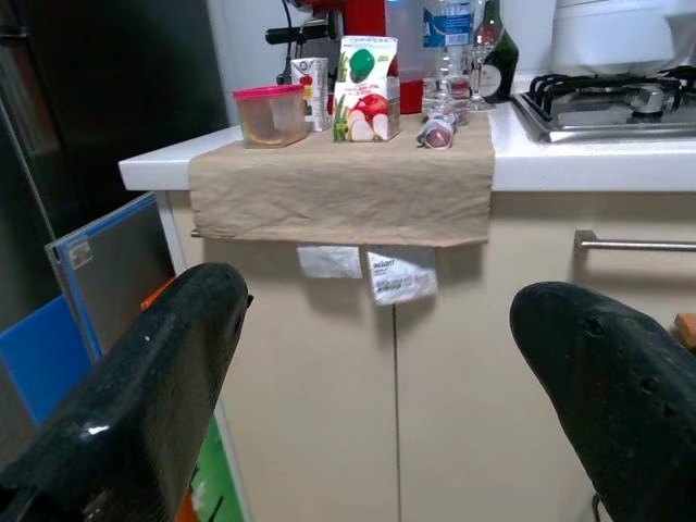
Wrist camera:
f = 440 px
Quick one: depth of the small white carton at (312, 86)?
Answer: 23.5 inches, roughly.
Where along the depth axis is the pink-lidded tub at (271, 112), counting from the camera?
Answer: I'd estimate 19.6 inches.
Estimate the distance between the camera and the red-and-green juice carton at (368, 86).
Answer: 19.3 inches, roughly.
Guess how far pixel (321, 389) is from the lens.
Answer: 24.0 inches, roughly.
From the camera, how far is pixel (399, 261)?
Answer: About 18.7 inches from the camera.
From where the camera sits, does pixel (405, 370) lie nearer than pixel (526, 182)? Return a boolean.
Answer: false
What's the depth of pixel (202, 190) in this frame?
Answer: Somewhere near 19.1 inches.
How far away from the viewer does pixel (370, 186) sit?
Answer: Maybe 17.2 inches.
